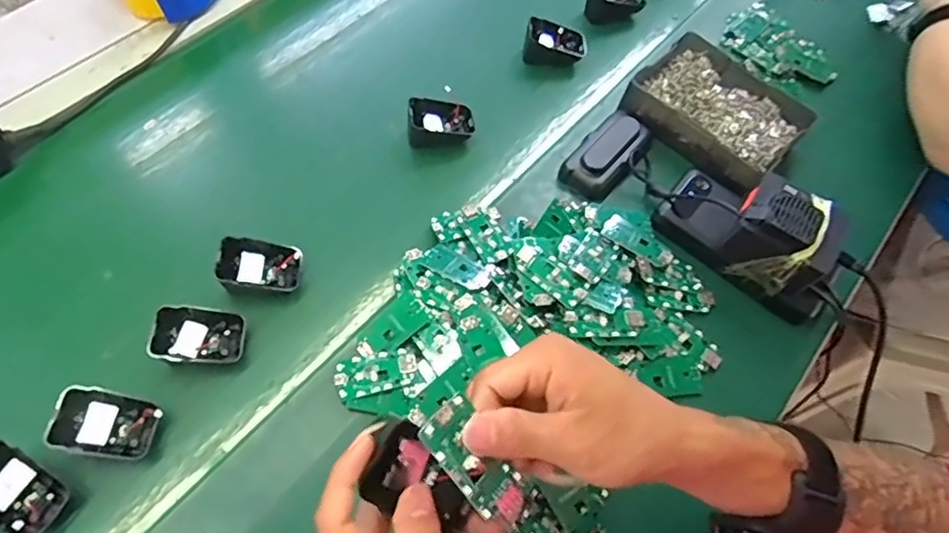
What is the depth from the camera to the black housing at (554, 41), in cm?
67.3
